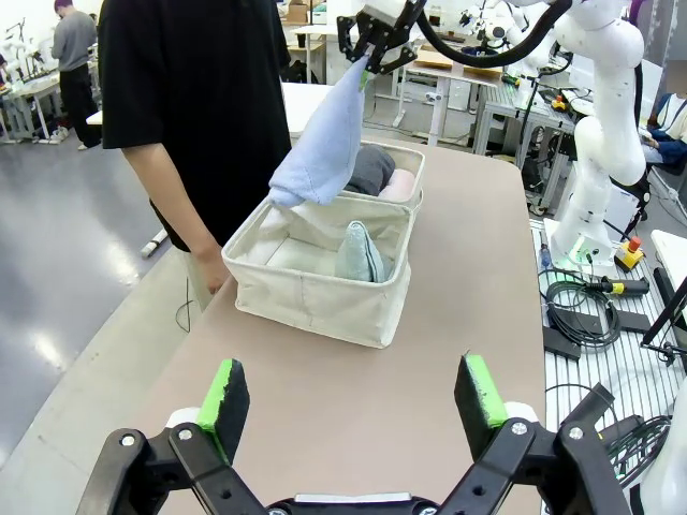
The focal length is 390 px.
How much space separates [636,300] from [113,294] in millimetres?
2304

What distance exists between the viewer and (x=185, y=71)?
0.594 m

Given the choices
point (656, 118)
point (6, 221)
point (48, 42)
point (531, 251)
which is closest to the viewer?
point (531, 251)

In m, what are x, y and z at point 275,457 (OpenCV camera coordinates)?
(-0.090, 0.263, 0.473)

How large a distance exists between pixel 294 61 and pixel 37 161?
2.975m

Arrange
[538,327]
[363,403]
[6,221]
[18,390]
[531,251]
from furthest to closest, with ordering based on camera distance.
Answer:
1. [6,221]
2. [18,390]
3. [531,251]
4. [538,327]
5. [363,403]

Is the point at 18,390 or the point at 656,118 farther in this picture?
the point at 656,118

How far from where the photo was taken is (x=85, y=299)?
5.968ft

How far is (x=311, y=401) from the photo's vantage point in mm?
539

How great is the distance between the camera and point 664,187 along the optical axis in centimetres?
304.0

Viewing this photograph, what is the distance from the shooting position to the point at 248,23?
63.1 cm

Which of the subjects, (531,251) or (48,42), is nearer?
(531,251)

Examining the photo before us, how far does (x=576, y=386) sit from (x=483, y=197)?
525 mm

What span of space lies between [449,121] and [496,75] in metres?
1.541

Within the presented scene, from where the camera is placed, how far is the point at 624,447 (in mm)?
543

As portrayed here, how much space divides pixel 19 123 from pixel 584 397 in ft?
19.158

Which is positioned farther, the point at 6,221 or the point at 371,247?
the point at 6,221

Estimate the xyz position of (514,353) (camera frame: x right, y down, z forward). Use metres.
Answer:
(0.293, 0.156, 0.605)

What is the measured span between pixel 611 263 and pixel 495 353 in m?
0.666

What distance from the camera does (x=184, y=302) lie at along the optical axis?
183.3cm

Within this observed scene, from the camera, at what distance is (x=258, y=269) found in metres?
0.571

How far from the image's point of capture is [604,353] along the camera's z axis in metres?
0.764

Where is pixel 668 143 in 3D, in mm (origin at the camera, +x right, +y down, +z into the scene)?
(2198, -801, 1862)
